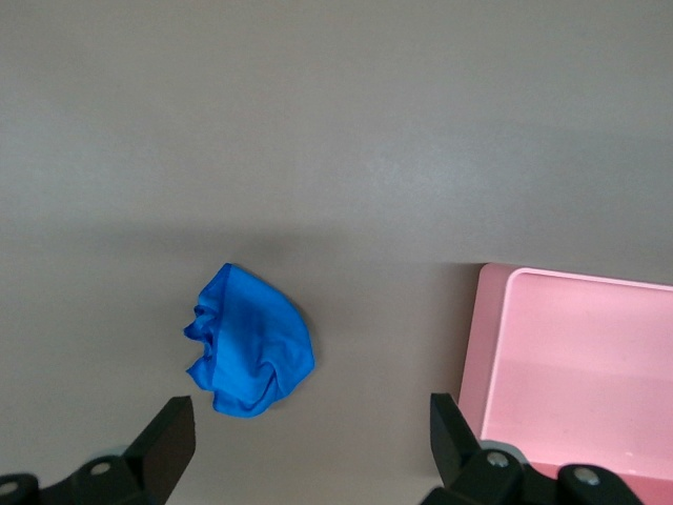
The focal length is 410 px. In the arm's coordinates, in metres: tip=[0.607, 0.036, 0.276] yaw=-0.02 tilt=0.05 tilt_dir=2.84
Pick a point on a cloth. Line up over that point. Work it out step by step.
Cloth: at (250, 331)
Spot straight below the gripper: (338, 281)
Offset right in the image ≈ -0.093 m
Offset up in the image ≈ -0.049 m
Image right, in the arm's axes = (cos(yaw), sin(yaw)) = (cos(-0.02), sin(-0.02)) = (1.000, -0.020)
Image up, in the arm's axes = (-sin(yaw), cos(yaw)) = (0.020, 1.000)
Move = offset right · image right + offset up · image up = -0.093 · (1.000, -0.020) + (-0.049) · (0.020, 1.000) = (-0.094, -0.047) m
Target = tip + move = (0.607, 0.036) + (-0.094, -0.047) = (0.513, -0.011) m
Length of the move = √((-0.094)² + (-0.047)²) = 0.105 m
Already lined up (within 0.02 m)? 0.105 ≥ 0.02, so no
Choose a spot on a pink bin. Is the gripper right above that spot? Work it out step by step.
Pink bin: at (569, 376)
Spot straight below the gripper: (338, 281)
Offset right in the image ≈ 0.254 m
Offset up in the image ≈ -0.107 m
Image right, in the arm's axes = (cos(yaw), sin(yaw)) = (cos(-0.02), sin(-0.02)) = (1.000, -0.020)
Image up, in the arm's axes = (-sin(yaw), cos(yaw)) = (0.020, 1.000)
Move = offset right · image right + offset up · image up = 0.254 · (1.000, -0.020) + (-0.107) · (0.020, 1.000) = (0.252, -0.112) m
Target = tip + move = (0.607, 0.036) + (0.252, -0.112) = (0.859, -0.076) m
Length of the move = √(0.252² + (-0.112)²) = 0.276 m
Lined up (within 0.02 m)? 0.276 ≥ 0.02, so no
